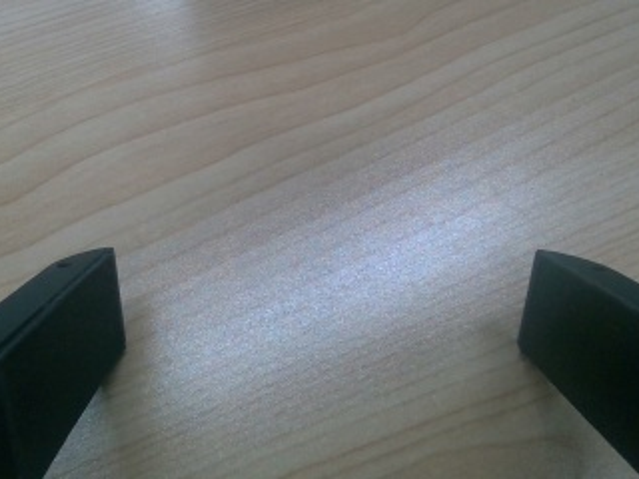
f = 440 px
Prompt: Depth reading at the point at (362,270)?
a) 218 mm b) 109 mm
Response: b

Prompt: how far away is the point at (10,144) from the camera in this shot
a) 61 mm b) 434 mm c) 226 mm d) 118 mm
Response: d

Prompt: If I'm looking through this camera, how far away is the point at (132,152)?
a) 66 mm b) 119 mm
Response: b

